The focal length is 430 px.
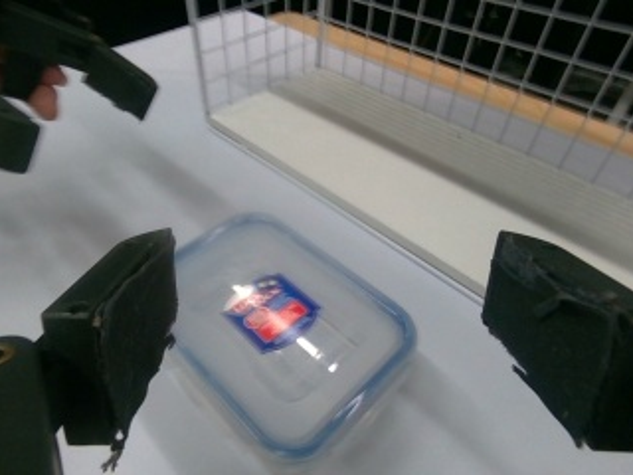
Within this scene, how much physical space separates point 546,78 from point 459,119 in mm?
74

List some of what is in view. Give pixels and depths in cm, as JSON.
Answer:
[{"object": "lid", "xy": [285, 337], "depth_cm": 19.0}]

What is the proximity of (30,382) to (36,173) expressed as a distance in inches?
14.07

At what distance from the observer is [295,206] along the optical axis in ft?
1.086

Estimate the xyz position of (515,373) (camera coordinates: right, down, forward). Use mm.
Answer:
(109, 75, 243)

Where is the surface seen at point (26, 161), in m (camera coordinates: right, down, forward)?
(-0.107, -0.028, 0.151)

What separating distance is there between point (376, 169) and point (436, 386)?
0.175 metres

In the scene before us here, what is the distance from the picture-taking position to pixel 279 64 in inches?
18.29

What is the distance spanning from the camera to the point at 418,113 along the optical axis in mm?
410

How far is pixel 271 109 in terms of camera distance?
16.00 inches

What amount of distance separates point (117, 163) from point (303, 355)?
0.268m

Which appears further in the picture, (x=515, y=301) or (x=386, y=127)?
(x=386, y=127)

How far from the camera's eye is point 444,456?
209 mm

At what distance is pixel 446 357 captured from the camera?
247 millimetres

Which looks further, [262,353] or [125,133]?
[125,133]

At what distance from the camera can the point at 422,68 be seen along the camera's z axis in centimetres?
44.1

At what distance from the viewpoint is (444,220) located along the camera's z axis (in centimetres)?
30.7

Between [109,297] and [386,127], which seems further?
[386,127]
